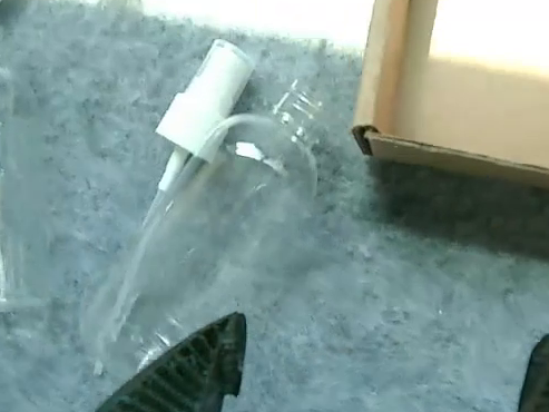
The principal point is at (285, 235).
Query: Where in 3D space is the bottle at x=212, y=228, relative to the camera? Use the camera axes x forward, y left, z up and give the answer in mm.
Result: (195, 29, 3)
